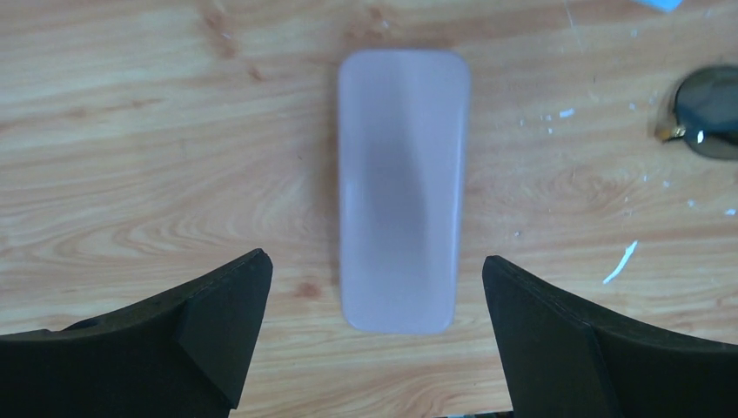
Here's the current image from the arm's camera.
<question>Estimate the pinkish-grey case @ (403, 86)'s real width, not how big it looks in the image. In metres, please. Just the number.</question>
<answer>0.067</answer>
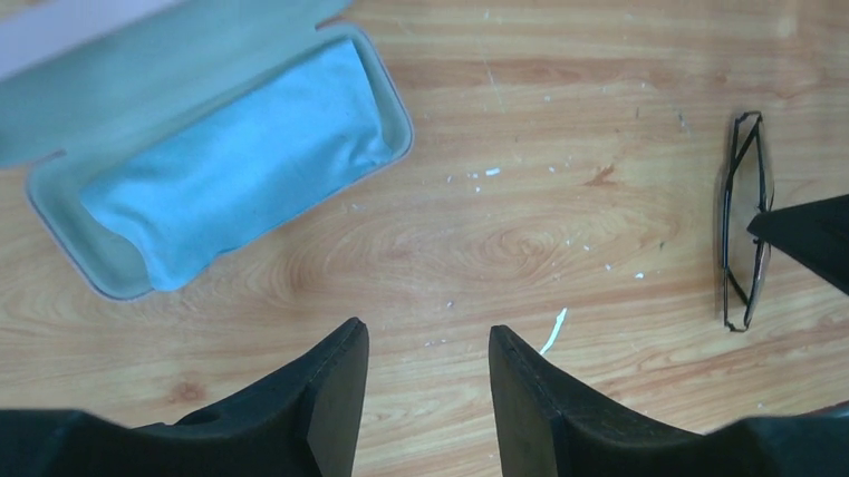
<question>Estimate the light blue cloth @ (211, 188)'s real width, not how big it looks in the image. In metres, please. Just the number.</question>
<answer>0.058</answer>
